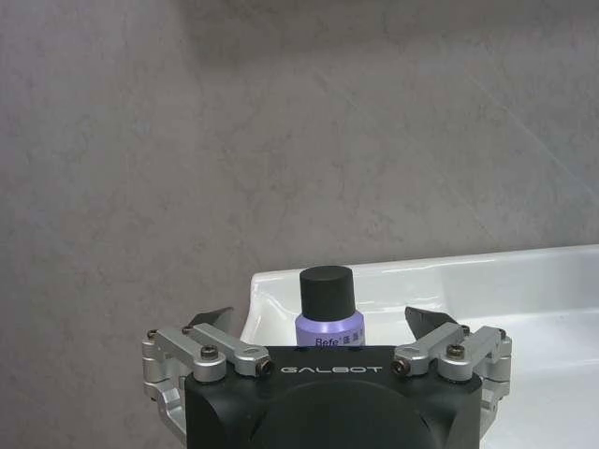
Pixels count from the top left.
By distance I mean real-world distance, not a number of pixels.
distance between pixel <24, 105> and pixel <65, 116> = 5.2cm
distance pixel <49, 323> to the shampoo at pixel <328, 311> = 44.6cm
